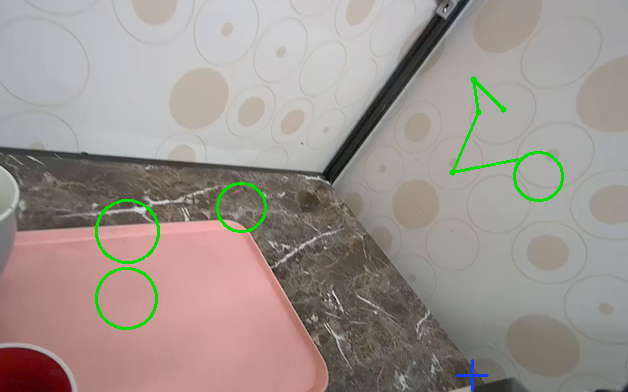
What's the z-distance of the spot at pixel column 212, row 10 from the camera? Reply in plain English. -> Looking through the camera, the spot at pixel column 212, row 10 is about 0.486 m away.
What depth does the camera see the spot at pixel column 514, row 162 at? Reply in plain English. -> Along the camera's viewing axis, the spot at pixel column 514, row 162 is 0.694 m out.
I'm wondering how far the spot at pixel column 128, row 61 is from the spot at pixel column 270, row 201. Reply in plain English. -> The segment joining the spot at pixel column 270, row 201 and the spot at pixel column 128, row 61 has a length of 0.317 m.
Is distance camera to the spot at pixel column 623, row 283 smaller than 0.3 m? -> Nope
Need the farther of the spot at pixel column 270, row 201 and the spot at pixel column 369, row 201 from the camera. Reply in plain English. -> When the spot at pixel column 270, row 201 and the spot at pixel column 369, row 201 are compared by camera distance, the farther is the spot at pixel column 369, row 201.
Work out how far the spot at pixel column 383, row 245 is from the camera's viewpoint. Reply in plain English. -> Seen from the camera, the spot at pixel column 383, row 245 lies at a depth of 0.853 m.
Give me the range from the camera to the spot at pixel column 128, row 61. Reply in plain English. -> The depth of the spot at pixel column 128, row 61 is 0.456 m.
